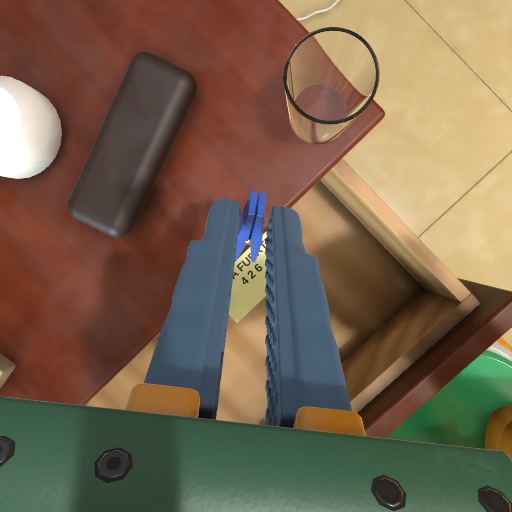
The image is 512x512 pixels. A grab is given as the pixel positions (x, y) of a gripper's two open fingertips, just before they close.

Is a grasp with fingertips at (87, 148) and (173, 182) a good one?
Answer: Yes

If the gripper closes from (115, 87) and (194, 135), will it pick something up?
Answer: Yes

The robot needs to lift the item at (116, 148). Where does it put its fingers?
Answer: [[94, 128], [179, 170]]

